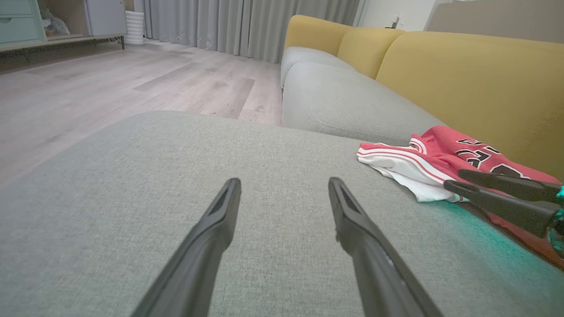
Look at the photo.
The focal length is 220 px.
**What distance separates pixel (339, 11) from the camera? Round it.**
308 centimetres

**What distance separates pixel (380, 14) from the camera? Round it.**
230 centimetres

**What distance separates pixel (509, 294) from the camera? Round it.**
17 centimetres

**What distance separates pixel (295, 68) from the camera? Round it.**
132 centimetres

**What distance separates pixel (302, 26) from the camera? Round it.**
245 centimetres

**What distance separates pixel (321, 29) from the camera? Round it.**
243 centimetres

